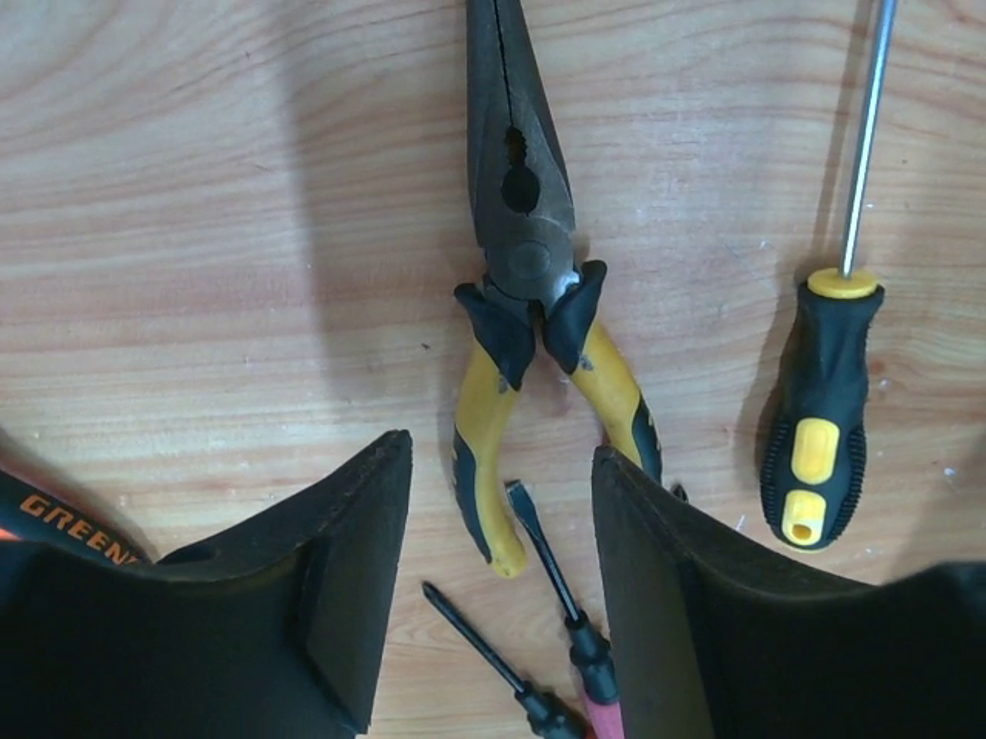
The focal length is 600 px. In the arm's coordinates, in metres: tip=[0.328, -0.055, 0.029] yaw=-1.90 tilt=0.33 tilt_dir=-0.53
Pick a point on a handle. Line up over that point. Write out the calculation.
Handle: pixel (812, 470)
Spot straight below the gripper: (498, 438)
Error right in the picture ≈ 0.082 m
Error up in the picture ≈ -0.007 m
Picture right, in the arm's axes = (cos(yaw), sin(yaw)) = (cos(-1.90), sin(-1.90)) = (-0.323, -0.946)
Picture up, in the arm's axes = (-sin(yaw), cos(yaw)) = (0.946, -0.323)
Move = error right * picture right + error up * picture up = 0.082 * (-0.323, -0.946) + (-0.007) * (0.946, -0.323) = (-0.033, -0.075) m
Goal = tip + move = (0.328, -0.055) + (-0.033, -0.075) = (0.295, -0.130) m
Length of the move = sqrt((-0.033)^2 + (-0.075)^2) = 0.082 m
Lined up already (within 0.02 m)? 0.082 >= 0.02, so no
